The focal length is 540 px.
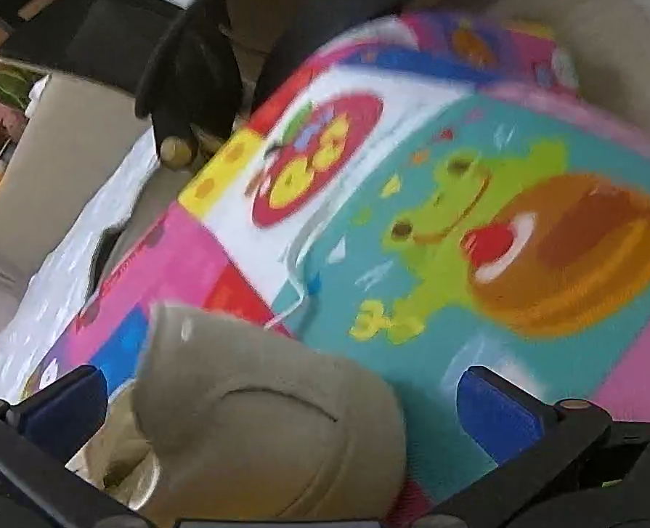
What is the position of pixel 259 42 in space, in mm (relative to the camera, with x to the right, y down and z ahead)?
(-151, -530, 1222)

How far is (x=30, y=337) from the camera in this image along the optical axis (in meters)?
1.282

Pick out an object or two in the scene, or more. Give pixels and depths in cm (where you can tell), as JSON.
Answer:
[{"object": "thin lace", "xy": [300, 287]}, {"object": "black office chair", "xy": [129, 41], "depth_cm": 88.1}]

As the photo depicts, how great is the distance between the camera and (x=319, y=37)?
937 millimetres

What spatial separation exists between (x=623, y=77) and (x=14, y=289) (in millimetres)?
3093

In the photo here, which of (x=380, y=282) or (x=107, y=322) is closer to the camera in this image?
(x=380, y=282)

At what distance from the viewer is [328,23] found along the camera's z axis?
36.64 inches

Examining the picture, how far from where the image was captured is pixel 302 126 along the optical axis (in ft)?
1.471

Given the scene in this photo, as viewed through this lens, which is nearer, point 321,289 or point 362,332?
point 362,332

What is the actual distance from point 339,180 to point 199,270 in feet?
0.466

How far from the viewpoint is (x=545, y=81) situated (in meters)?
0.725

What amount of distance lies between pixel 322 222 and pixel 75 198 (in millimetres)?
1583

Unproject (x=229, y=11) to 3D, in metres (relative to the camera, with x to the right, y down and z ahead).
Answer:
(-0.219, -0.600, 1.182)

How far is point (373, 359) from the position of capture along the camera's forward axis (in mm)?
242

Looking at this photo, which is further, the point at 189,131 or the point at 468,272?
the point at 189,131

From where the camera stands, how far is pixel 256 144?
0.495 m

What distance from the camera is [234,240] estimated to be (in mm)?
415

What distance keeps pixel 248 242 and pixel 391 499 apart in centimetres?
24.7
